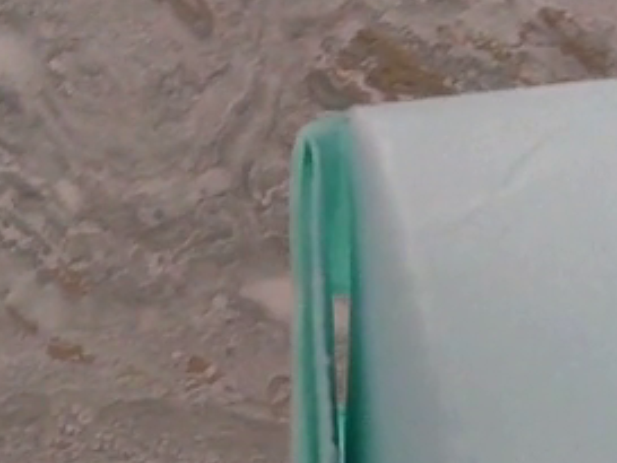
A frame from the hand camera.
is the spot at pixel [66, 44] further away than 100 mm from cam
Yes.
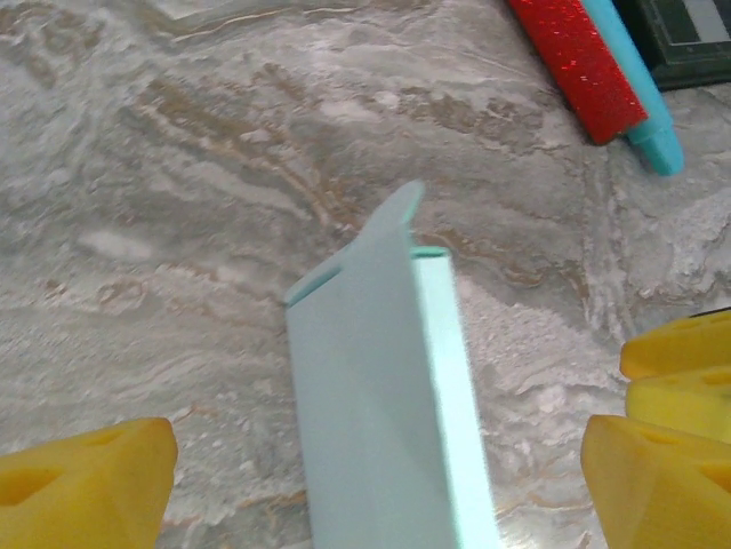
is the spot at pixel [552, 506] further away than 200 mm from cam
Yes.
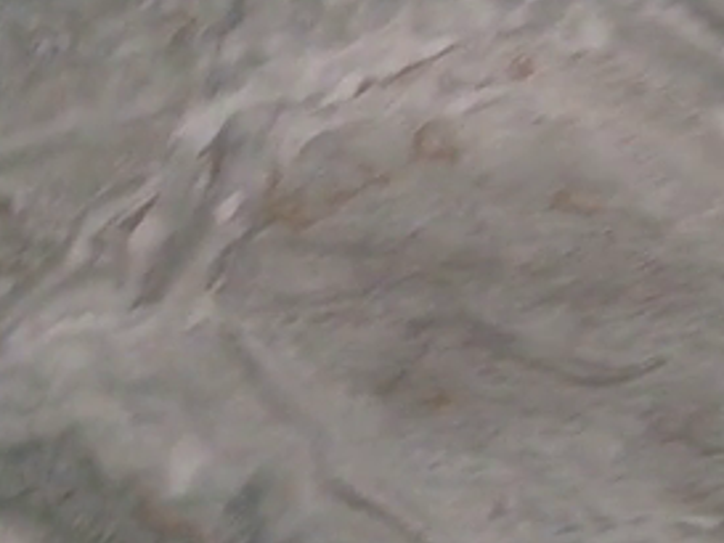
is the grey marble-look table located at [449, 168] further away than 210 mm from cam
Yes.
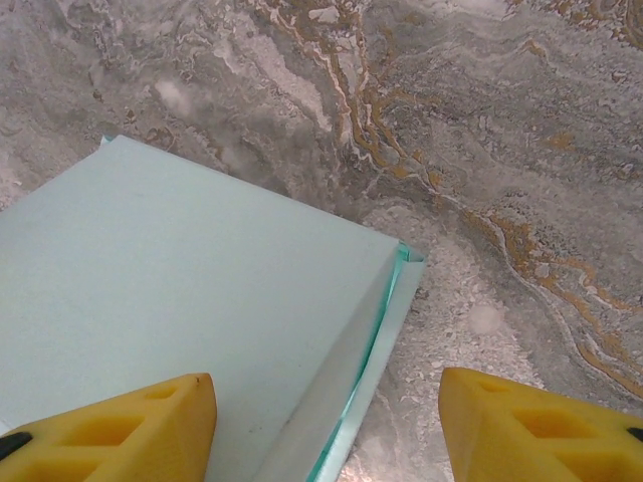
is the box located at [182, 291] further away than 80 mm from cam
Yes.
